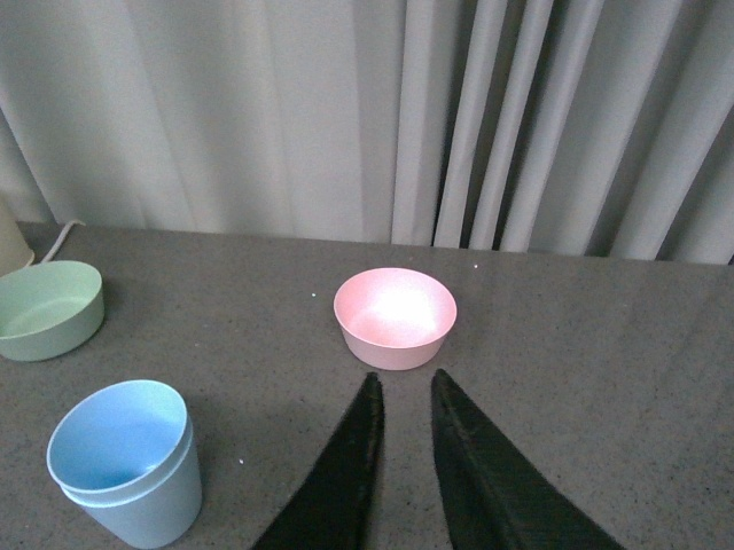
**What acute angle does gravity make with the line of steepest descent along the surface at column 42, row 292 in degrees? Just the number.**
23

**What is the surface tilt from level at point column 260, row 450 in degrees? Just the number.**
0

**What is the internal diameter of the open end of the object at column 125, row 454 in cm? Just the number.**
7.1

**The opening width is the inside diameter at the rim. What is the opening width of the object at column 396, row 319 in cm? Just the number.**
11.4

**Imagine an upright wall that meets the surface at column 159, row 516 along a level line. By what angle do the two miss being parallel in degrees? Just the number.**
6

